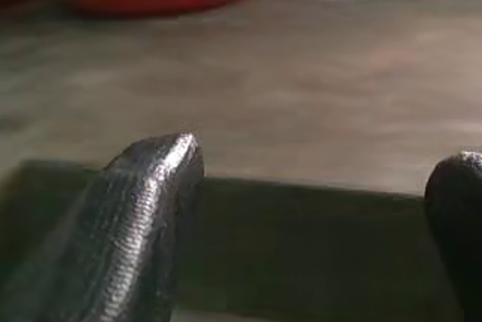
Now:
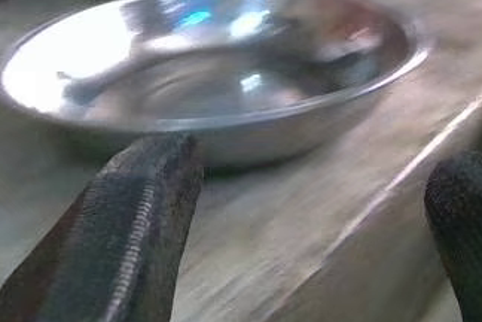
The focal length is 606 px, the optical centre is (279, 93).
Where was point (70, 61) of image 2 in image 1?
out of view
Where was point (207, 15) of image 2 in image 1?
out of view
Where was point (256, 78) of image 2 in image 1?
out of view
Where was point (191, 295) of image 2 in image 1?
out of view
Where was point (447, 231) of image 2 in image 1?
on the gripper
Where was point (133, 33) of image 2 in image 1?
out of view
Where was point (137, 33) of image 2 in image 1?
out of view
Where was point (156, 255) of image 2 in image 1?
on the gripper
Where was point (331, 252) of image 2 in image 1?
out of view
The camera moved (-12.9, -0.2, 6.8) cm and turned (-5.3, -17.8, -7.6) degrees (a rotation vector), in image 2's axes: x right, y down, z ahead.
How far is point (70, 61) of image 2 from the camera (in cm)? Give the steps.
In image 1: out of view, so can't triangulate
Depth by eye ≈ 26.0 cm
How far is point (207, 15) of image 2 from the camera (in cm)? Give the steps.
In image 1: out of view, so can't triangulate
Depth by eye ≈ 30.1 cm
